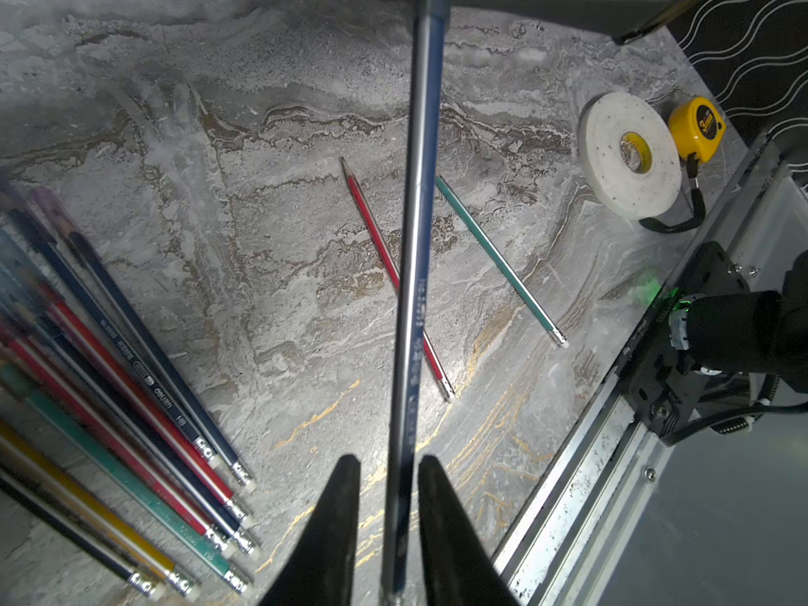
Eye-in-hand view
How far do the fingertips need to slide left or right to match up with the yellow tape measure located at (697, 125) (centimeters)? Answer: Right: 30.6 cm.
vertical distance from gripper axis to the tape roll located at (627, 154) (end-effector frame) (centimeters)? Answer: Up: 4.6 cm.
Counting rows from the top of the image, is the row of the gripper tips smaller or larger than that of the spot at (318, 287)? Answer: Larger.
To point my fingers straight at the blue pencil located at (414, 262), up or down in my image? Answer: Up.
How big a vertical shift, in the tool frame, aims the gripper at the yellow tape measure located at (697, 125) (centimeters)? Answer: Up: 7.0 cm.
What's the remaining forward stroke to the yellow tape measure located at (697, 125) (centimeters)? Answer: 30.7 cm.
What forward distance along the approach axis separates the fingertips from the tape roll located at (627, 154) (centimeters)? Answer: 29.9 cm.
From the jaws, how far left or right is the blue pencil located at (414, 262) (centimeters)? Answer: Right: 0.5 cm.
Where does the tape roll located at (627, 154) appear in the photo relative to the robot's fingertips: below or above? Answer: Above.
